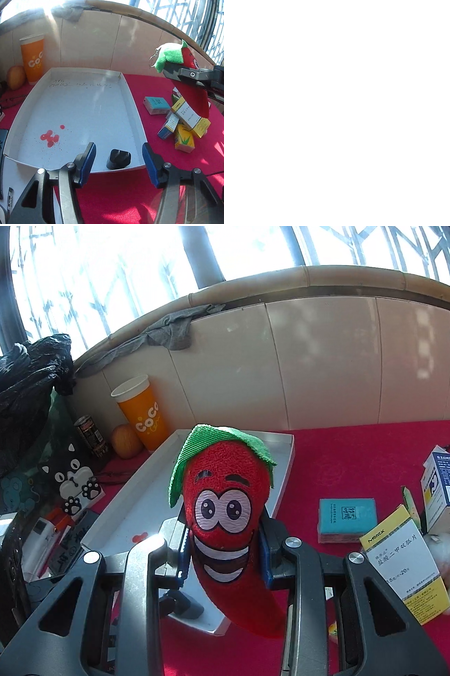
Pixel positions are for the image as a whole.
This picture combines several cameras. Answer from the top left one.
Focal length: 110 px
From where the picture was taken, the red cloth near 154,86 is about 419 mm away.
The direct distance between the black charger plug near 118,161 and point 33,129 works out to 187 mm.
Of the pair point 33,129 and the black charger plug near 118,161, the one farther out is point 33,129.
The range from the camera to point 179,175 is 57 mm.
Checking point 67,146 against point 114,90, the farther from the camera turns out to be point 114,90.
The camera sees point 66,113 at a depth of 230 mm.
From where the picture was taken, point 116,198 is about 128 mm away.
